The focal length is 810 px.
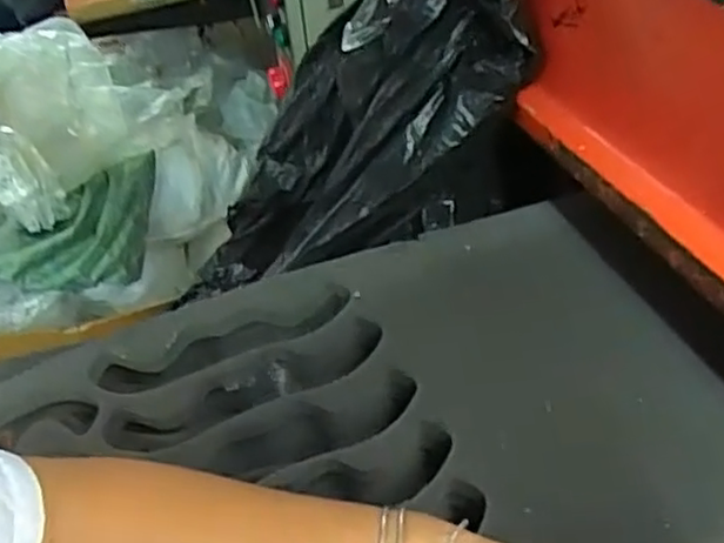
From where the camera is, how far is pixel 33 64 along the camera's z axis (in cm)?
124.1

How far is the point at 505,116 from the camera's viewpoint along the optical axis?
0.697 meters

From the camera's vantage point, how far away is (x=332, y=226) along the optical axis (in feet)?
2.357

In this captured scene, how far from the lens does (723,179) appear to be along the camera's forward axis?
51.1 centimetres

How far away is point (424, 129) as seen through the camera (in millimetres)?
703

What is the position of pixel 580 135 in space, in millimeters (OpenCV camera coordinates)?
(170, -106, 636)

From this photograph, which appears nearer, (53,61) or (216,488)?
(216,488)

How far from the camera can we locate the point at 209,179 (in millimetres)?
1583

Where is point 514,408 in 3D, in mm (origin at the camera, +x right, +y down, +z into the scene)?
(99, 89, 524)

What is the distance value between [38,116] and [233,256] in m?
0.442

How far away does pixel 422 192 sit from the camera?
0.720 m

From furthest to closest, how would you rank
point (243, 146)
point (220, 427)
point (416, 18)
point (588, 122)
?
point (243, 146) → point (416, 18) → point (588, 122) → point (220, 427)

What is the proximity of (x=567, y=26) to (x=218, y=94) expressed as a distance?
106.0 cm

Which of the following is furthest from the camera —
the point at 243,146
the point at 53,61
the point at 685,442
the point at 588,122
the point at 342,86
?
the point at 243,146

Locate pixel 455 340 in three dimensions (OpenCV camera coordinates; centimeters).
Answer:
(6.7, 4.9, 57.7)

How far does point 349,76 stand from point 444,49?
0.396ft

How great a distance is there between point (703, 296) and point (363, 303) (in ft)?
0.789

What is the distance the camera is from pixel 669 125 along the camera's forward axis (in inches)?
21.51

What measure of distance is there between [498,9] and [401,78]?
0.102 m

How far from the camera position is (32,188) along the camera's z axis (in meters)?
1.180

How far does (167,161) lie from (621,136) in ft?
3.256

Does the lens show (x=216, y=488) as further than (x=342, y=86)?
No
